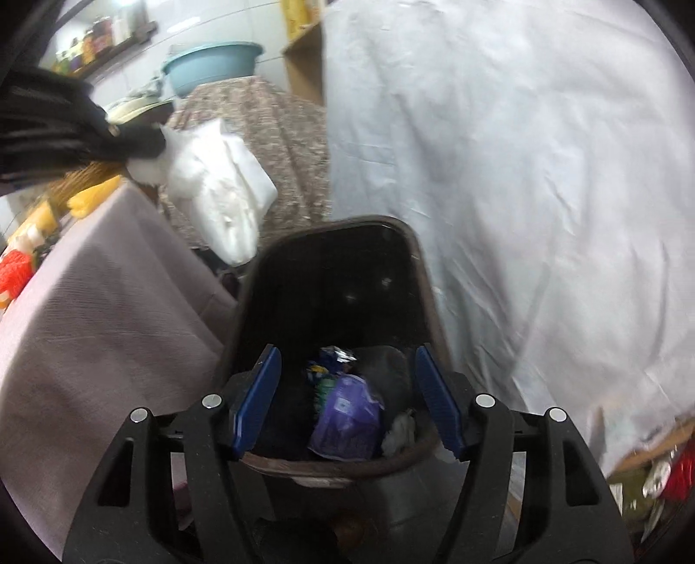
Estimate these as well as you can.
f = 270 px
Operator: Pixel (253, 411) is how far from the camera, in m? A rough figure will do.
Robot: I'd say 0.08 meters.
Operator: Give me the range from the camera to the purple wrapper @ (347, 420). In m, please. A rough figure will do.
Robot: Roughly 0.39 meters from the viewpoint.
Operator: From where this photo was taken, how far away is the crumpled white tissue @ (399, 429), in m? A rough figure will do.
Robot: It's about 0.39 meters away.
